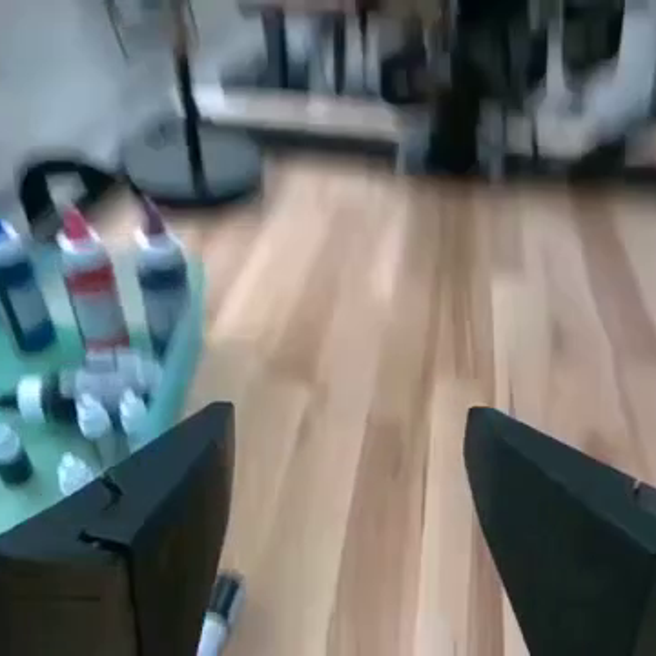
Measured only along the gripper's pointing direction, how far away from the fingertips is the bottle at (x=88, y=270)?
301 mm
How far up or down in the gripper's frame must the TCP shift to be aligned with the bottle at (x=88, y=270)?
down 42 mm
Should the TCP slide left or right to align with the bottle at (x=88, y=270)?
left
